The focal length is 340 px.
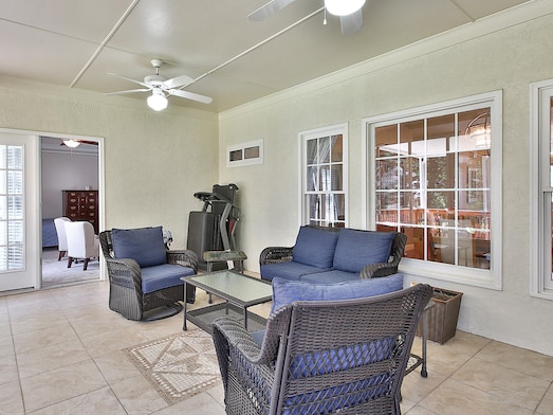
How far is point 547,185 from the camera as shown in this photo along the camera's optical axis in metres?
2.95

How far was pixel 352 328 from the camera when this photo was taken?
137 centimetres

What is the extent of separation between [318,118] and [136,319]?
328 centimetres

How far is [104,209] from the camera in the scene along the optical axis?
4999 millimetres

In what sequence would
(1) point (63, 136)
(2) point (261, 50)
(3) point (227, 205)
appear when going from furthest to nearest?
(3) point (227, 205), (1) point (63, 136), (2) point (261, 50)

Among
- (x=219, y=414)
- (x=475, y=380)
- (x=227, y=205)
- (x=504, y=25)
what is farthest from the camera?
(x=227, y=205)

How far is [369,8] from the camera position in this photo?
114 inches

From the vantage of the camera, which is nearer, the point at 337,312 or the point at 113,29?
the point at 337,312

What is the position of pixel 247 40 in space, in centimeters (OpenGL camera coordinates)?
(-29, 167, -340)

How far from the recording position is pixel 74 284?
482 centimetres

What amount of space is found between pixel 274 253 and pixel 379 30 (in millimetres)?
2593

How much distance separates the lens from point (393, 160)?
401cm

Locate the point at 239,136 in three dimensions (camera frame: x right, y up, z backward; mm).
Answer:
(-654, 1243, -5909)

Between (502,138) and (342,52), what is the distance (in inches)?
69.7

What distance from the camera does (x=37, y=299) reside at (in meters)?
4.14

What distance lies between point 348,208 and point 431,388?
2270 millimetres

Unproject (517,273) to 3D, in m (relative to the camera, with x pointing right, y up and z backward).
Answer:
(2.04, -0.56, -3.06)

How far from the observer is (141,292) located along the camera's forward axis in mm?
3347

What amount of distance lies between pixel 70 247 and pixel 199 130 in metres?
3.07

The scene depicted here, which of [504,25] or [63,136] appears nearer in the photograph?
[504,25]

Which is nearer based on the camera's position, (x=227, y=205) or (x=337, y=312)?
(x=337, y=312)

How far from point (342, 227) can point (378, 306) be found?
10.5 feet

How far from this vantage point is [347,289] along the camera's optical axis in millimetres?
1413
